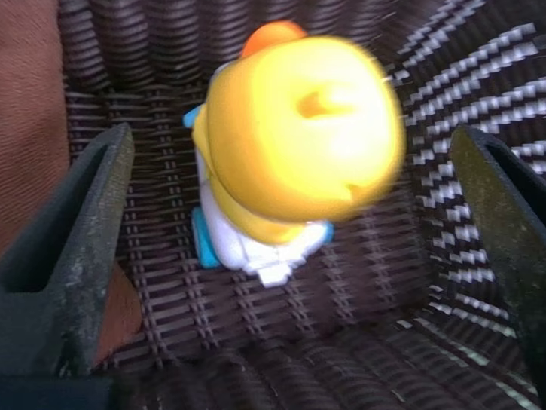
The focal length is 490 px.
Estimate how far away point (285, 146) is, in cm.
11.7
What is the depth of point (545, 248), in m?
0.09
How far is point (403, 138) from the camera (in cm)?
25.6
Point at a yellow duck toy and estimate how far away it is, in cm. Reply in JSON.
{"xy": [295, 124], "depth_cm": 11.5}
